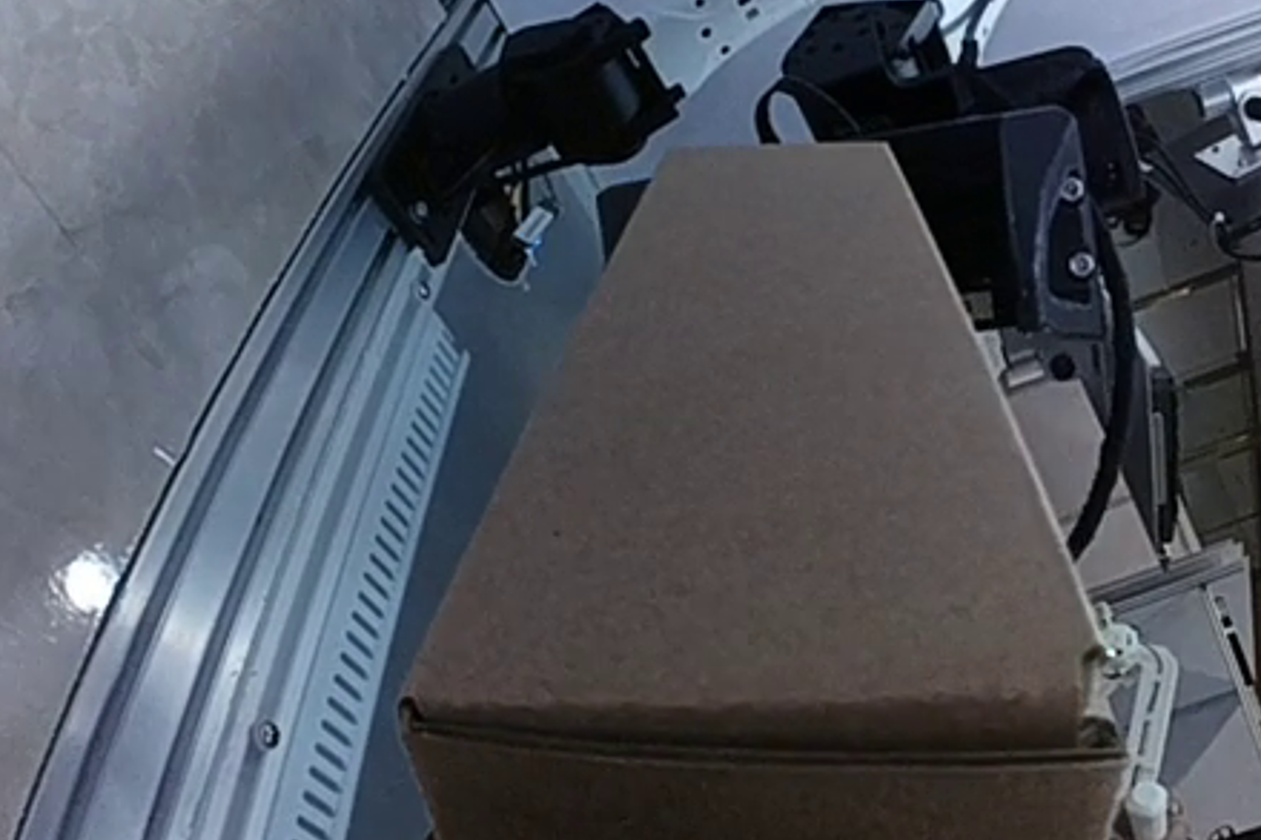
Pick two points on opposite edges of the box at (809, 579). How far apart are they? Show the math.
Actual span ≈ 4.7 cm
Edges: (457, 579), (1073, 579)
Apparent span = 1073 − 457 = 616 px
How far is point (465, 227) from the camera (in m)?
0.602
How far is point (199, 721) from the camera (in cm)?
29.4
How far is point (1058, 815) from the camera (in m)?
0.063
